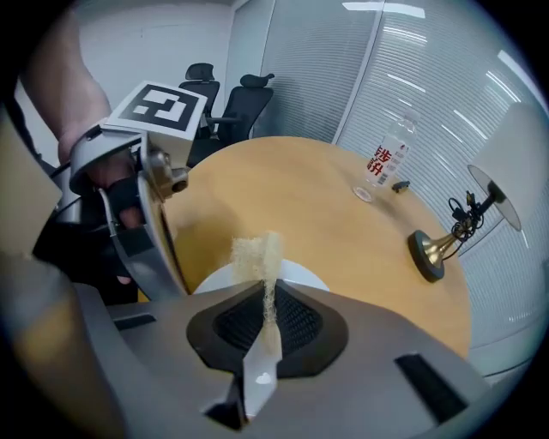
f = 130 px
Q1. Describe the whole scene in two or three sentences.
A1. A gripper holds a pale, rough-textured item with a white end over a rounded wooden table, with a white disc-like object behind it. A clear bottle with red lettering and a lamp with a white shade are on the table, and a hand is at the left beside a device bearing a black-and-white square marker. Black office chairs and glass panels with blinds are in the background.

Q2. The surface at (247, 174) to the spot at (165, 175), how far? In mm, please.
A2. approx. 193 mm

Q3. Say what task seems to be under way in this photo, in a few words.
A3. Gripping a pale, rough-textured item over a table

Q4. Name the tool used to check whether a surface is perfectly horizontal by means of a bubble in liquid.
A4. A spirit level

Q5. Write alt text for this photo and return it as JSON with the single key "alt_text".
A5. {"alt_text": "Wide-angle view from a gripper holding a pale, rough-textured item over a wooden table with a bottle and a lamp, in an office-like room."}

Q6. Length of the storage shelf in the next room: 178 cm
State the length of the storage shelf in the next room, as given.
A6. 178 cm

